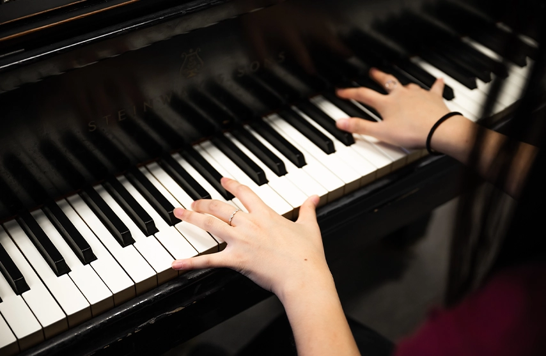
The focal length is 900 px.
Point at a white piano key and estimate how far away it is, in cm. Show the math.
Pixel: (51, 279)
Opposite edges: (7, 222), (85, 319)
Span in the image = sqrt((85 - 7)**2 + (319 - 222)**2) = 124 px
Physical span ~ 11.9 cm
Distance = focal length * physical span / span in the image = 900 * 11.9 / 124 = 86.4 cm
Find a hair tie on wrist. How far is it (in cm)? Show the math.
Pixel: (435, 128)
Opposite edges: (427, 150), (453, 111)
Span in the image = sqrt((453 - 427)**2 + (150 - 111)**2) = 47 px
Physical span ~ 5.3 cm
Distance = focal length * physical span / span in the image = 900 * 5.3 / 47 = 101.5 cm
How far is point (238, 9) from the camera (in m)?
0.939
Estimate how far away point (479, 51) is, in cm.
118.0
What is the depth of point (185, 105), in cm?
98.3
